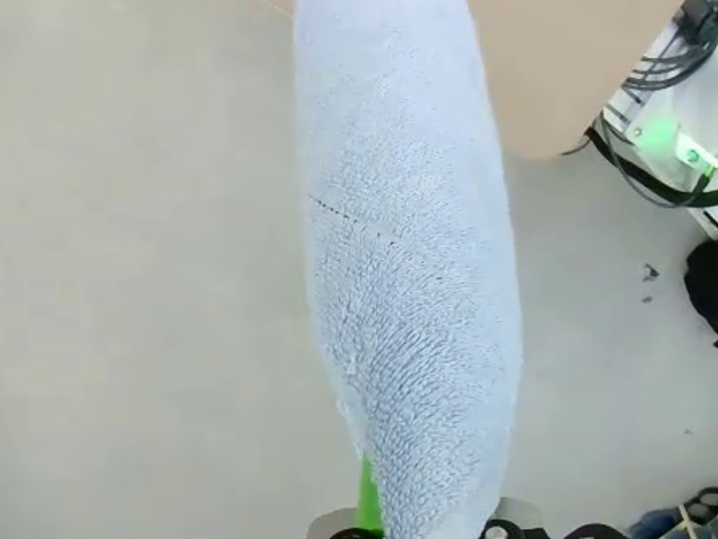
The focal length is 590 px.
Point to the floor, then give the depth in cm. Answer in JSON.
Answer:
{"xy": [58, 238], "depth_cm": 154.4}

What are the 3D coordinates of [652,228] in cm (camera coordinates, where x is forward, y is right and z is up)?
(156.0, 85.5, 13.0)

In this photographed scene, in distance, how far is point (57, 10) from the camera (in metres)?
1.210

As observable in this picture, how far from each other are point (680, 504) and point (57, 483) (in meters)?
2.797

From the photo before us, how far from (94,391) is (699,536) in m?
2.662

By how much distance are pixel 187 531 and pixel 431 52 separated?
255.6cm

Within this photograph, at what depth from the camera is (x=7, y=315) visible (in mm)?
1686

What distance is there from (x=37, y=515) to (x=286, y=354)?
1662mm

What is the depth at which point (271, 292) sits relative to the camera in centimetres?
164.5

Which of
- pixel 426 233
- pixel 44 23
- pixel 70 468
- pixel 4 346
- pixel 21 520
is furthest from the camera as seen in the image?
pixel 21 520

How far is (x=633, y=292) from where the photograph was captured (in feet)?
5.482

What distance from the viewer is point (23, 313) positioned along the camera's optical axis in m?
1.686

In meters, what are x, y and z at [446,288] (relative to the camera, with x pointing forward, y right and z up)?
(0.129, 0.019, -0.004)

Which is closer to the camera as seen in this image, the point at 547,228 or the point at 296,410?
the point at 547,228

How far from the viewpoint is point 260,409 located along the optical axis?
74.13 inches

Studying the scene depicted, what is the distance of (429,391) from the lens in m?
0.118

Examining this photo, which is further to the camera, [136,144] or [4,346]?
[4,346]

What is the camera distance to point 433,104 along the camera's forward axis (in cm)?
15.3
